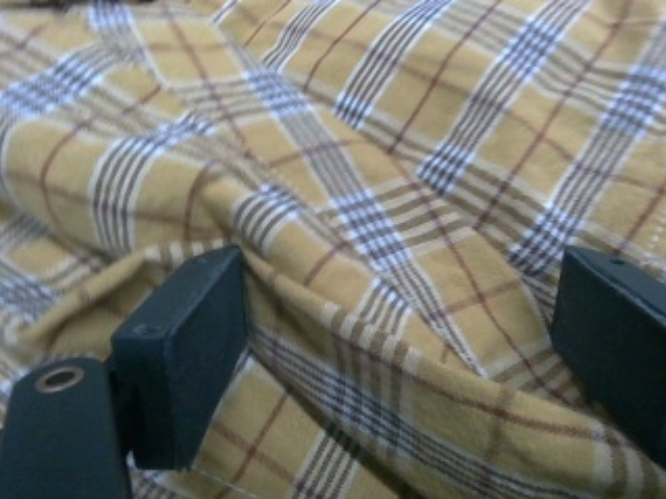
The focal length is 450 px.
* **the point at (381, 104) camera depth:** 14.3 cm
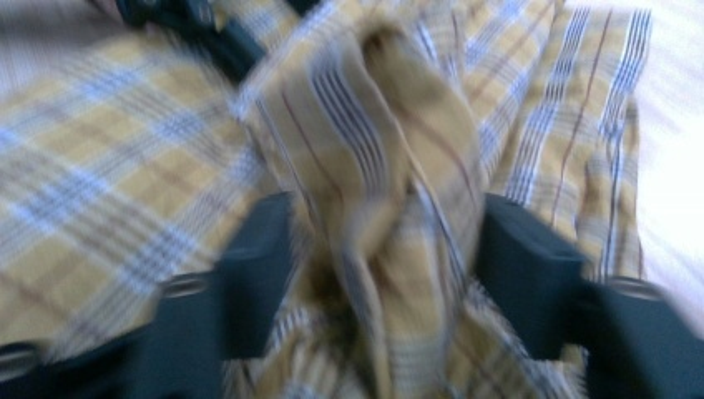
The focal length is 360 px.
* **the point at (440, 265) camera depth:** 8.7 cm
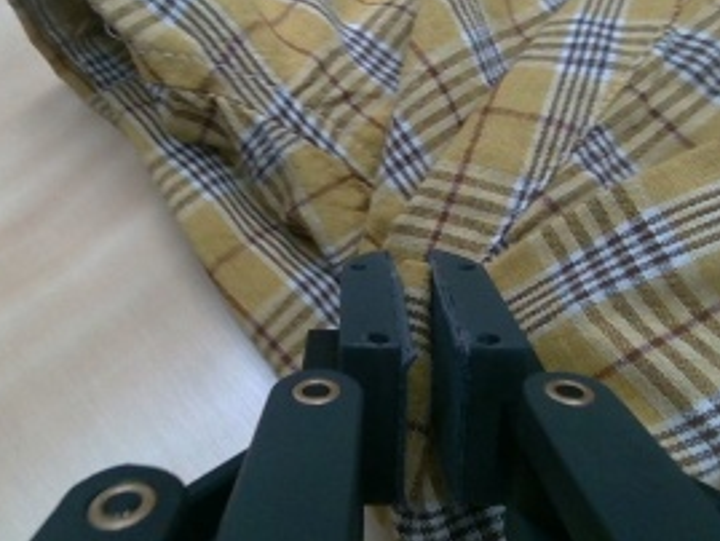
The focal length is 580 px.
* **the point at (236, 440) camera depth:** 11.4 cm
